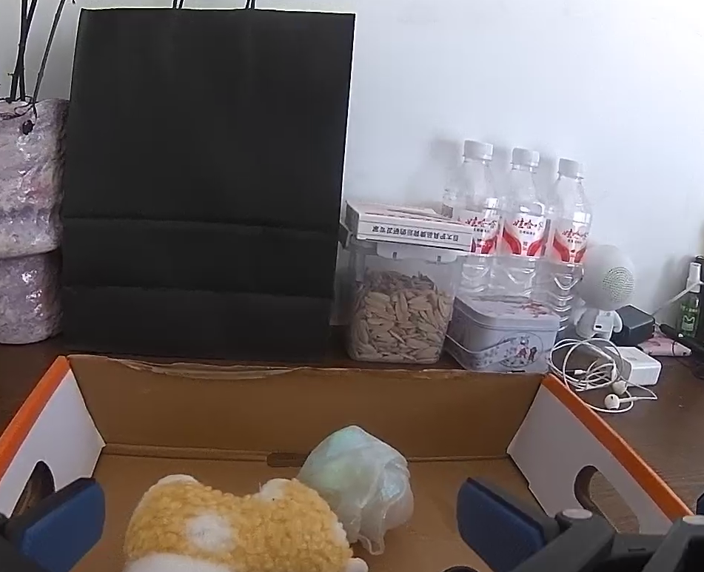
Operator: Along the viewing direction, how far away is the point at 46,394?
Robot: It's about 0.261 metres away.
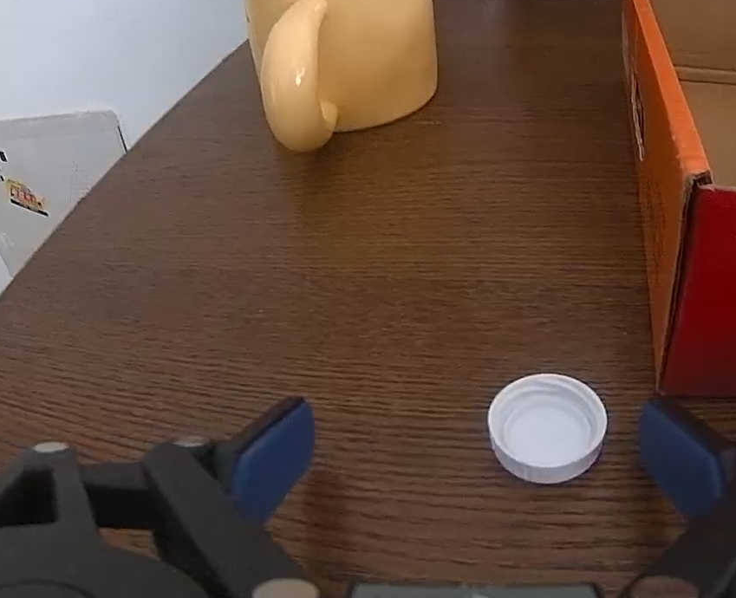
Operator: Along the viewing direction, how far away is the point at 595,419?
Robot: It's about 0.154 metres away.
